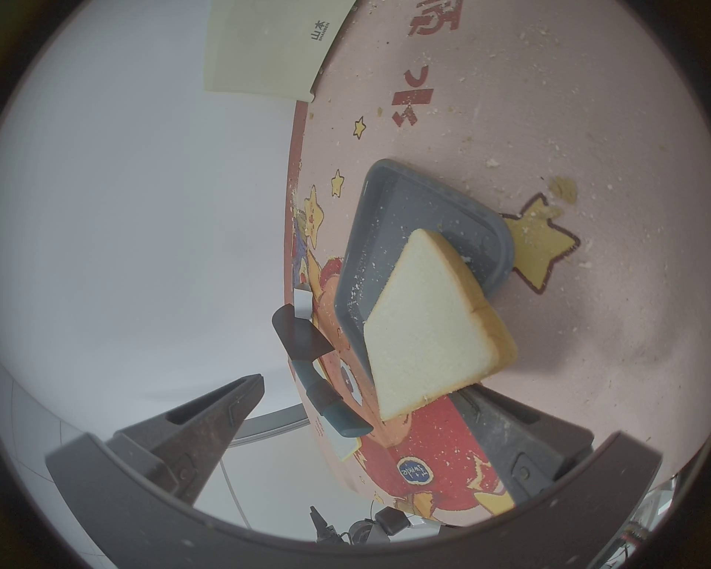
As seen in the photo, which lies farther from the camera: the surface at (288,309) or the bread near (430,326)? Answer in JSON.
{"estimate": "surface at (288,309)"}

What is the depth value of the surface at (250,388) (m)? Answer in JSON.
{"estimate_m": 0.080}

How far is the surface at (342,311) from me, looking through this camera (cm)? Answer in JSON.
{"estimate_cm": 20.2}

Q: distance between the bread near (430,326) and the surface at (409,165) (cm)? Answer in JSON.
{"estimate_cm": 9.7}

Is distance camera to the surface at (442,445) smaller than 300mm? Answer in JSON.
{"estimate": true}

